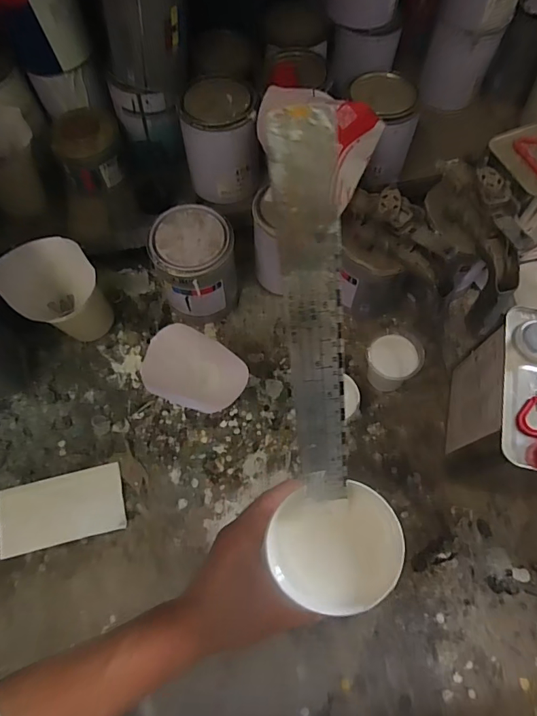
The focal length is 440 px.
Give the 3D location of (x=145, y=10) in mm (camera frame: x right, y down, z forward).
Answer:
(-141, -398, 505)

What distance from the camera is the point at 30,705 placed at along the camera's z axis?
27.9 cm

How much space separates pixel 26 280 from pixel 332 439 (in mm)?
458

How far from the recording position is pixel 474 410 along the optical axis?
508 millimetres

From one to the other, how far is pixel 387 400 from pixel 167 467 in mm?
309

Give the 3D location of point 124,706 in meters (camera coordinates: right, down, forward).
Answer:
(-0.097, 0.235, 0.298)

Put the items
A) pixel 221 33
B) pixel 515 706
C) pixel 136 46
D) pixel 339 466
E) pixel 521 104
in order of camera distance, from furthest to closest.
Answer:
pixel 521 104
pixel 221 33
pixel 136 46
pixel 515 706
pixel 339 466

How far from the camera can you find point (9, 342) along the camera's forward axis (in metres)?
0.595

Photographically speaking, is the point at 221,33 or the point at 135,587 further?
the point at 221,33

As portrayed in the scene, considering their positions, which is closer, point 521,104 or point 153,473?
point 153,473

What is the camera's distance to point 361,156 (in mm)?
530

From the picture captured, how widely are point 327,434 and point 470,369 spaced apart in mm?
344

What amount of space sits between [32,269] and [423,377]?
53.7 centimetres

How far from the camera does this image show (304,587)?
0.989 feet

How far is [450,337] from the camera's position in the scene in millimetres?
644

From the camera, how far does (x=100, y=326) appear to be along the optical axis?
62.9 centimetres

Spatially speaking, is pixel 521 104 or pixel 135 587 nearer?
pixel 135 587

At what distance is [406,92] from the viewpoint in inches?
22.68

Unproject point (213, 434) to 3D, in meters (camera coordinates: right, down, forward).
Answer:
(-0.074, 0.102, 0.589)

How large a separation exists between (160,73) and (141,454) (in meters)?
0.494

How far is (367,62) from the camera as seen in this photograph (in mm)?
661

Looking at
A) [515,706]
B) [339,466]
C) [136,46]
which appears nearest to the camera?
[339,466]

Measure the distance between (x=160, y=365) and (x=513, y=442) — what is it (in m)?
0.382
